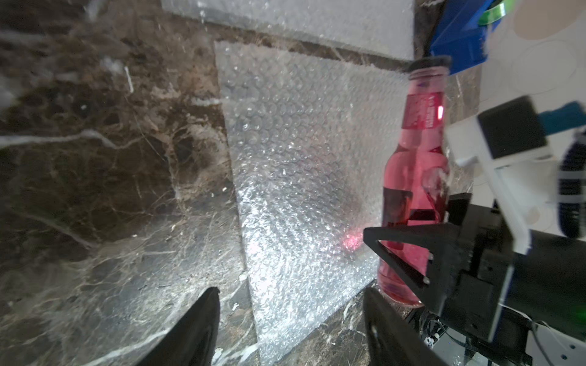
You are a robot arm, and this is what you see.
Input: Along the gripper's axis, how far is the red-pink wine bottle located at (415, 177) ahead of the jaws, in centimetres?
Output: about 10.1 centimetres
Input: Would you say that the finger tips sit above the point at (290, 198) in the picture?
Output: no
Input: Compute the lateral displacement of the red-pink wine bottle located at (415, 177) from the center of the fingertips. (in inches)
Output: 4.4 inches right
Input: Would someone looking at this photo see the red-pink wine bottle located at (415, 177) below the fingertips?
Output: no
